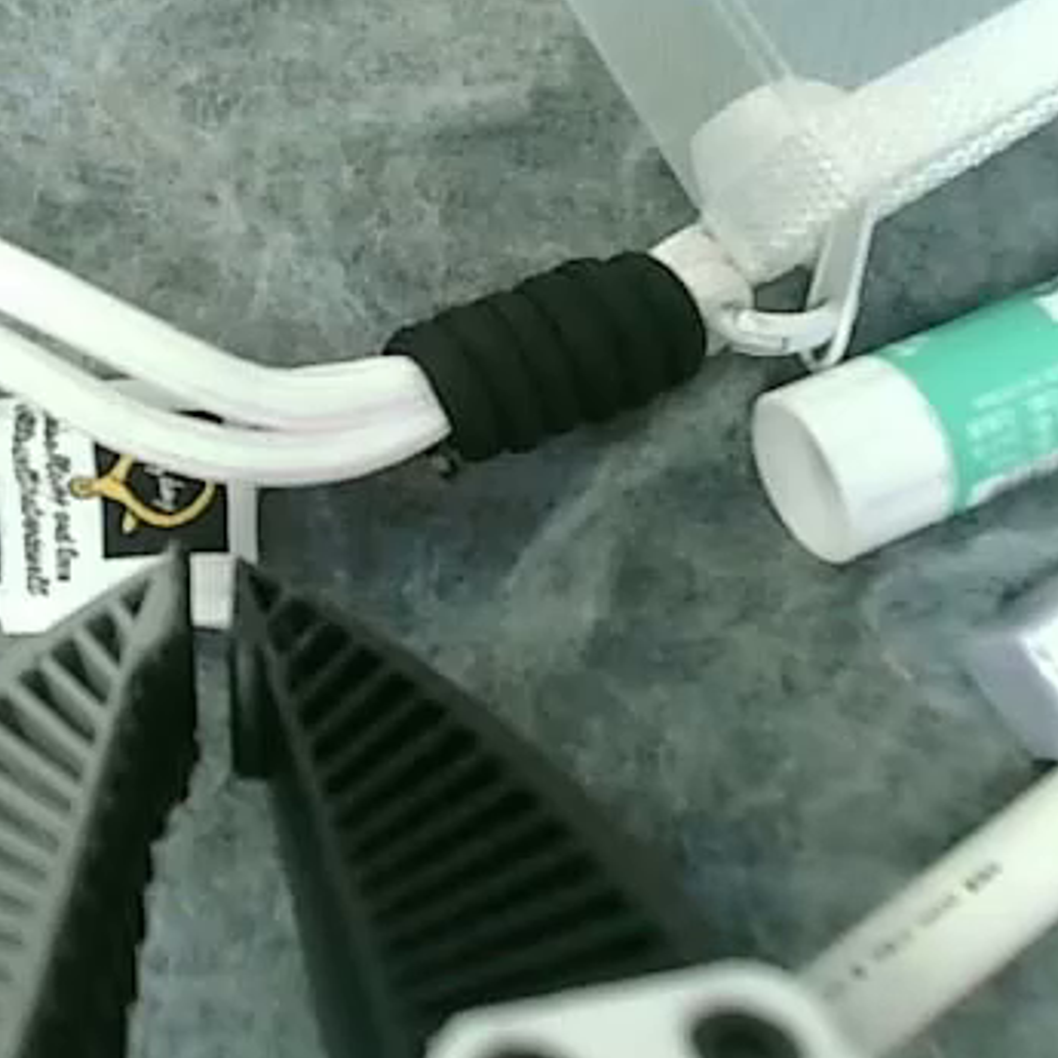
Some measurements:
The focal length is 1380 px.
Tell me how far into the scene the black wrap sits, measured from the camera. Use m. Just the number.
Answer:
0.155
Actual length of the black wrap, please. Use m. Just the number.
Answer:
0.032
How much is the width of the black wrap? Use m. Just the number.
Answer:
0.018
